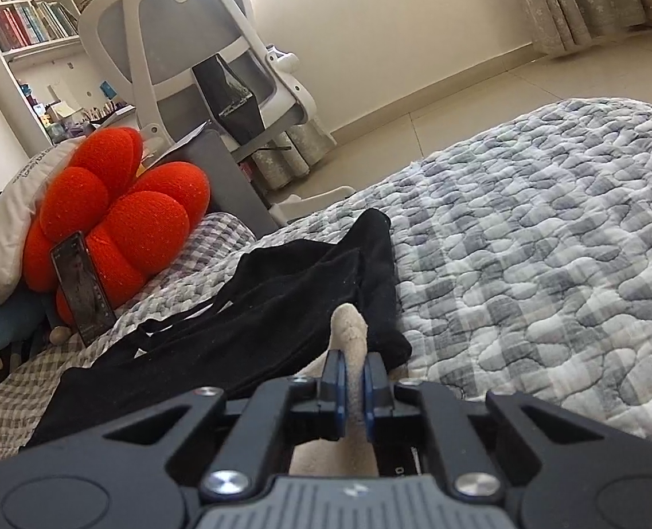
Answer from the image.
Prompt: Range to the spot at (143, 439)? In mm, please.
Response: 73 millimetres

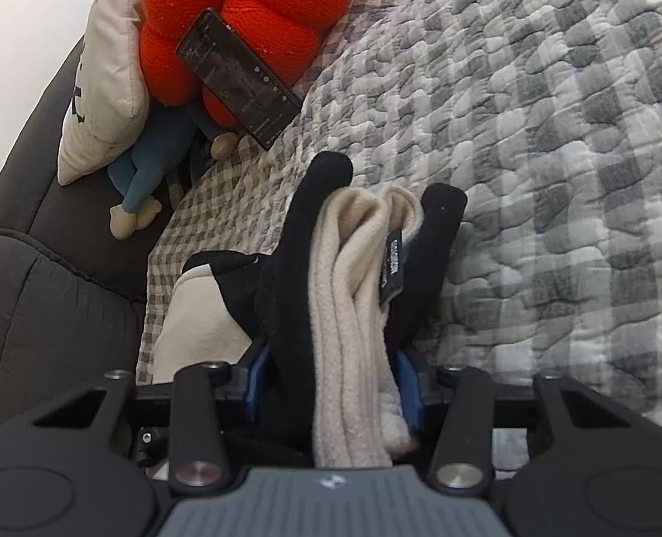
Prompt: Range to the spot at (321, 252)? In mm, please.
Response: 125 millimetres

